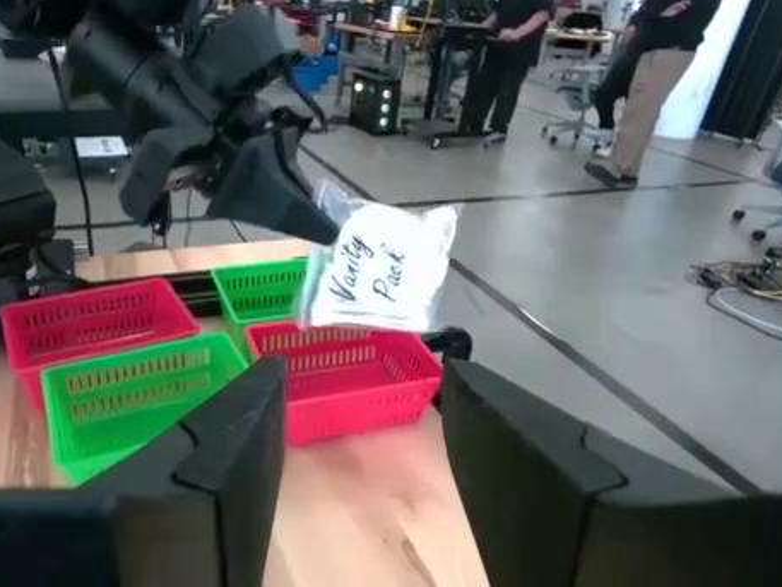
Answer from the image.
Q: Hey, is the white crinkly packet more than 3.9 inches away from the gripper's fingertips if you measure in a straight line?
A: yep
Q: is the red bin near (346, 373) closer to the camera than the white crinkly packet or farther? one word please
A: farther
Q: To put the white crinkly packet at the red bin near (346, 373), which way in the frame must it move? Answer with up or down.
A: down
